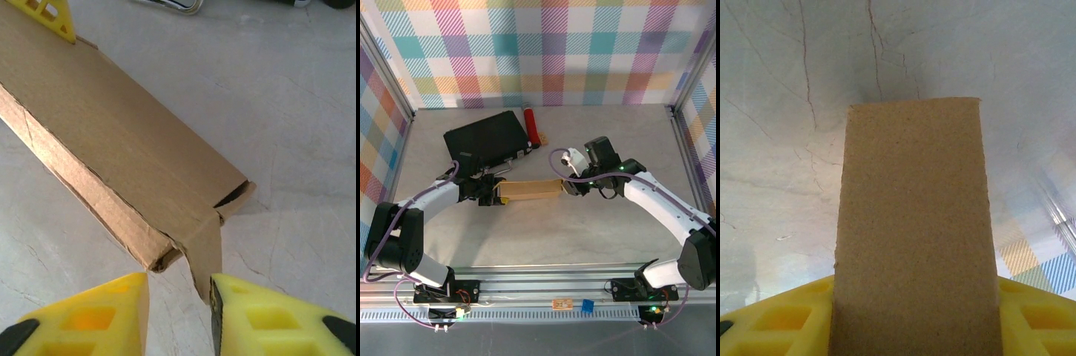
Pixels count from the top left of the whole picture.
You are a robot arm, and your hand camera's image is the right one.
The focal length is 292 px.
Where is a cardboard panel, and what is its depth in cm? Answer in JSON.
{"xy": [913, 222], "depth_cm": 7.4}
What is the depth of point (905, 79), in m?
0.107
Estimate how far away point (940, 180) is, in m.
0.077
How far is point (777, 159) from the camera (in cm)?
11.8
